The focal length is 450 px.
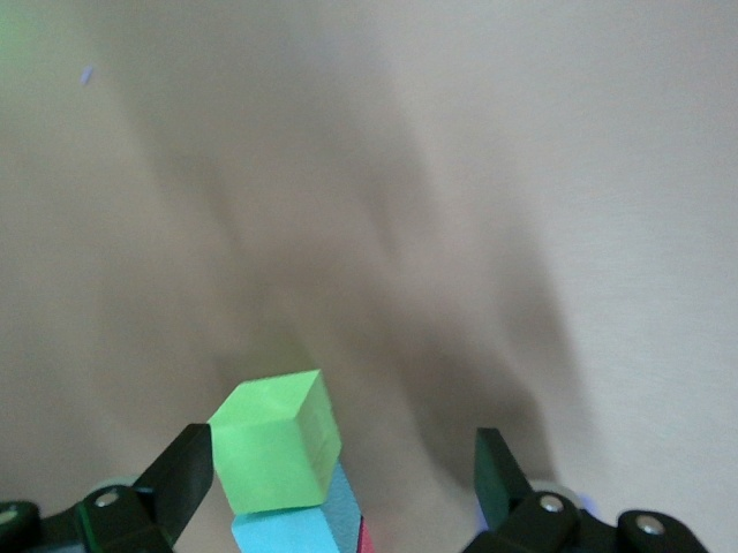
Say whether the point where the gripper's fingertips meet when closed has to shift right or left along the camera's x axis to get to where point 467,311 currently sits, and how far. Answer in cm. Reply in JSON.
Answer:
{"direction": "right", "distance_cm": 6.8}

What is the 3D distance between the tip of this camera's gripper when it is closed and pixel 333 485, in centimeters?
13.3

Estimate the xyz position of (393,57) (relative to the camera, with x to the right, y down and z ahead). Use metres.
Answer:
(0.011, -0.120, 0.238)

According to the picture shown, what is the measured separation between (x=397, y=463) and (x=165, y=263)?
21.4cm

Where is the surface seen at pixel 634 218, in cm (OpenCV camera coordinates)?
(14.1, -3.4, 23.8)

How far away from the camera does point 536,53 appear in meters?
0.224

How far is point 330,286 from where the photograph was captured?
286 millimetres

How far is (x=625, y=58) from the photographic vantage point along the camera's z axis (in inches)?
8.56

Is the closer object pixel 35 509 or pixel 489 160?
pixel 35 509

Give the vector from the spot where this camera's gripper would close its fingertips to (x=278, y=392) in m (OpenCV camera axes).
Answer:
(-0.047, 0.006, 0.109)

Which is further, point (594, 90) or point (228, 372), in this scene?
point (228, 372)

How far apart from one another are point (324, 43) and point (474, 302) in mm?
170

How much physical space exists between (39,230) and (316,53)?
23.7 cm

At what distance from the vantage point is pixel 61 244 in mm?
317

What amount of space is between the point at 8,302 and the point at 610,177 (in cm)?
42.9

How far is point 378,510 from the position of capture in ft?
1.095

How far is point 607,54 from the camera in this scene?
21.9 cm

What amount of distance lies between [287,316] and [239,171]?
0.320ft

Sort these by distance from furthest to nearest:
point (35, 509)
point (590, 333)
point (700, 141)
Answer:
1. point (590, 333)
2. point (700, 141)
3. point (35, 509)

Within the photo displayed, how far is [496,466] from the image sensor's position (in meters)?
0.124

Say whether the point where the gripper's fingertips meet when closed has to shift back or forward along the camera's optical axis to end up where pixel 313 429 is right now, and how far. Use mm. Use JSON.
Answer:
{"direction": "forward", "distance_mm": 88}

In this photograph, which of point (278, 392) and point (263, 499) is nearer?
point (263, 499)

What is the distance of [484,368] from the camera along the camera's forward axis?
0.282 metres

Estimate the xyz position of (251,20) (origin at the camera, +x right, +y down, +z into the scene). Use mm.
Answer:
(-67, -145, 245)

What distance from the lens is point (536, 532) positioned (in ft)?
0.307

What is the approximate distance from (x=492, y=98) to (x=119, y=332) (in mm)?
302

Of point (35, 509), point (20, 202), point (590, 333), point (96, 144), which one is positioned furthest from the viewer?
point (20, 202)
